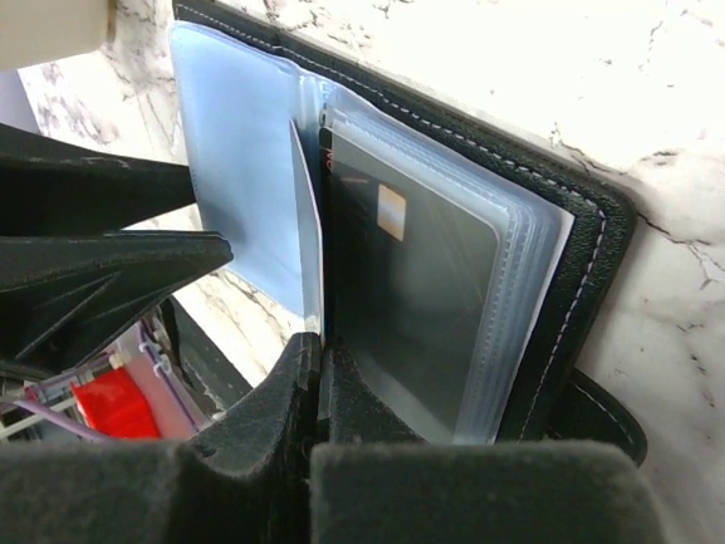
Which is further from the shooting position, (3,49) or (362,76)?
(3,49)

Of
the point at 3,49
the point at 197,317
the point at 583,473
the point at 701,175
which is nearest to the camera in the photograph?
the point at 583,473

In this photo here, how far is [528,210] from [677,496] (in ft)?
0.20

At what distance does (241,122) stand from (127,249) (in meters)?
0.06

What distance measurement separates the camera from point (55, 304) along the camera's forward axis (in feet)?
0.58

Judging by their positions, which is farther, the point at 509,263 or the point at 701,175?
the point at 509,263

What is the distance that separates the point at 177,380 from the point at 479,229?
43.2 cm

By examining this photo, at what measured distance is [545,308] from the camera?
0.10 meters

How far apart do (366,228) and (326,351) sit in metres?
0.03

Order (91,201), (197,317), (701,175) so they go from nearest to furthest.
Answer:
1. (701,175)
2. (91,201)
3. (197,317)

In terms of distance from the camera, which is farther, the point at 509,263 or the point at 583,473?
the point at 509,263

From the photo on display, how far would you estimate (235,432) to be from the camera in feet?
0.26

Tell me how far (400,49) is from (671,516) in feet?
0.35

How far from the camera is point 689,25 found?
0.237 ft

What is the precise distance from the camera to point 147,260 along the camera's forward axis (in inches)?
6.99

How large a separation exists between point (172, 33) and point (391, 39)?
0.09m

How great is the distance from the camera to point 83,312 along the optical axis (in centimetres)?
19.0

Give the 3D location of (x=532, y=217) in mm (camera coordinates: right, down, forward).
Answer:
(30, -9, 97)

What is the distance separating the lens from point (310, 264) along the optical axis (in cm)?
16.8

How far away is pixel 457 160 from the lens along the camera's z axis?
0.11 metres

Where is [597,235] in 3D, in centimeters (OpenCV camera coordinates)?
(3.9, -0.6, 9.1)

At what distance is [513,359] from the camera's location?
0.11 m

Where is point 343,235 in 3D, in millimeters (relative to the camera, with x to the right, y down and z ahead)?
(-5, -10, 145)
